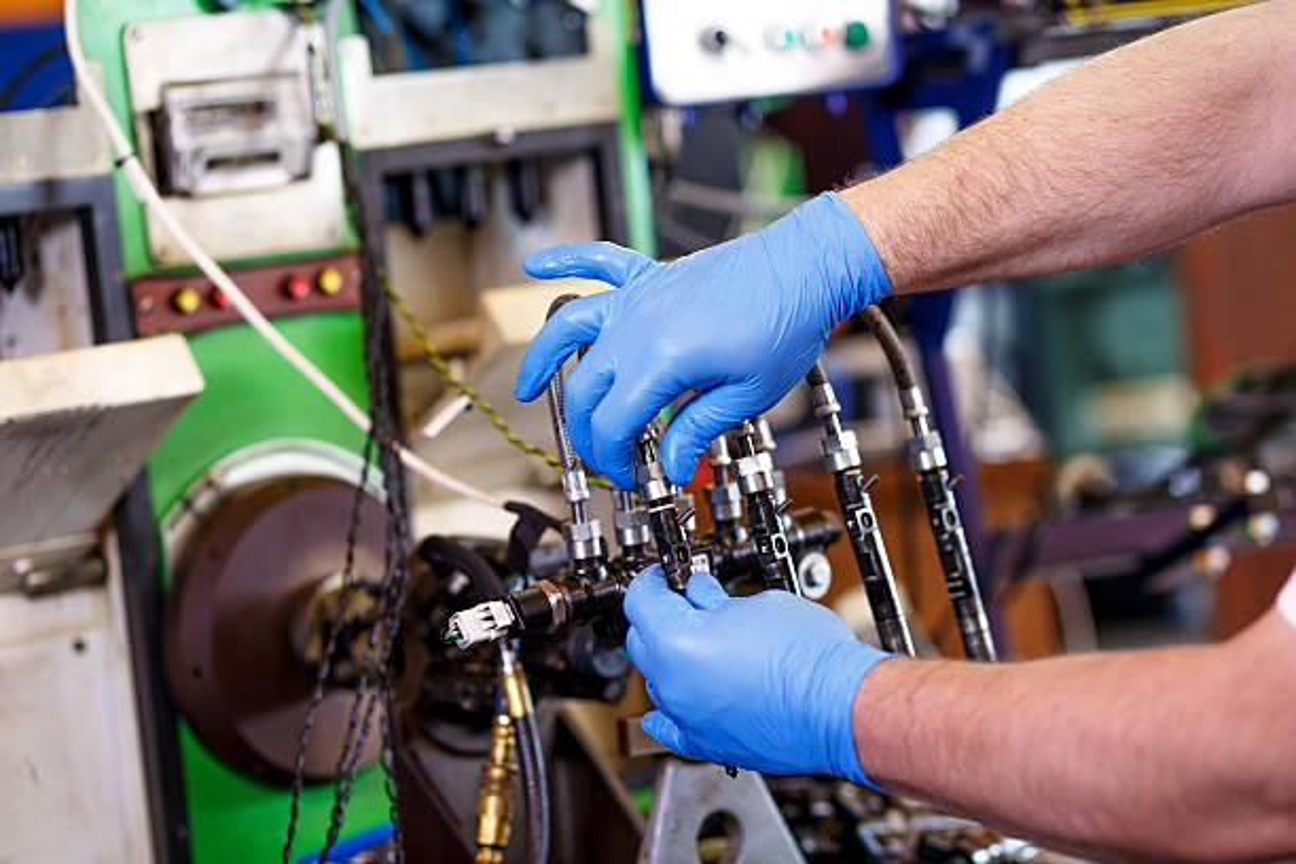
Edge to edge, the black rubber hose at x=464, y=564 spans 0.020 metres.
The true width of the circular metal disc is 0.169 metres.
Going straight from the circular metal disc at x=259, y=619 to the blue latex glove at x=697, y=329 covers 0.392 metres.
